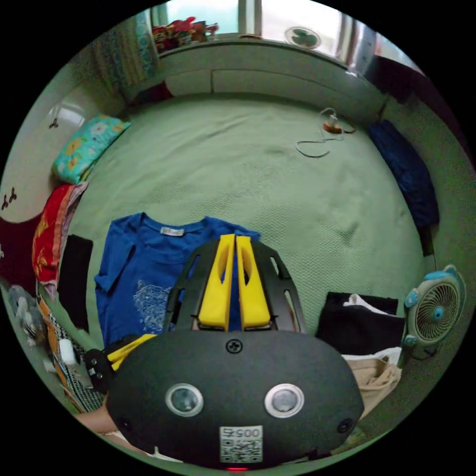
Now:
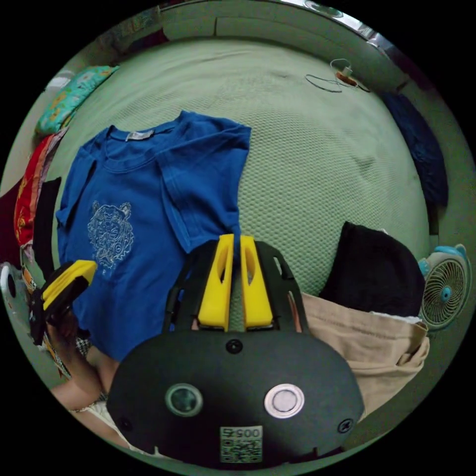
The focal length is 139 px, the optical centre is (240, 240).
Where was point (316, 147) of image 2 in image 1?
[306, 235]
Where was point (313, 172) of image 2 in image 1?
[303, 259]
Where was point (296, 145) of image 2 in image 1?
[291, 238]
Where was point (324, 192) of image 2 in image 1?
[312, 273]
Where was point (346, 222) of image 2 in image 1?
[329, 292]
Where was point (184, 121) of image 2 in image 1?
[209, 227]
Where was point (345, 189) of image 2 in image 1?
[329, 265]
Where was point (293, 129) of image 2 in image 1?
[289, 222]
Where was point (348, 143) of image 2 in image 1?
[334, 218]
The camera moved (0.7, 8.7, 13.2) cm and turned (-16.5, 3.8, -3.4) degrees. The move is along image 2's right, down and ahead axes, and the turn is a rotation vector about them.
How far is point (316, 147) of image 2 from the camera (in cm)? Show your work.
Match in image 1: (306, 235)
Lens distortion: too large to triangulate
Depth by eye ≈ 22.9 cm
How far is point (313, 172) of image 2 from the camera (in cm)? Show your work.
Match in image 1: (303, 259)
Lens distortion: too large to triangulate
Depth by eye ≈ 22.5 cm
